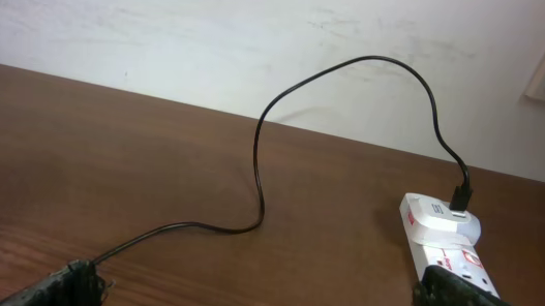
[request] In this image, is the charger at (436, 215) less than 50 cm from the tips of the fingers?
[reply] yep
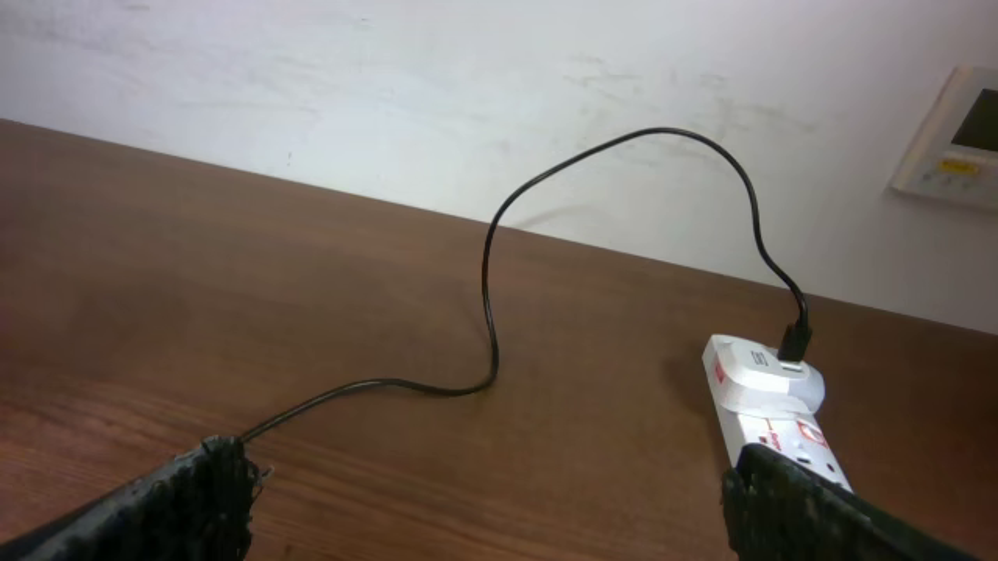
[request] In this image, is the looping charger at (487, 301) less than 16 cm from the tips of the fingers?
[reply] nope
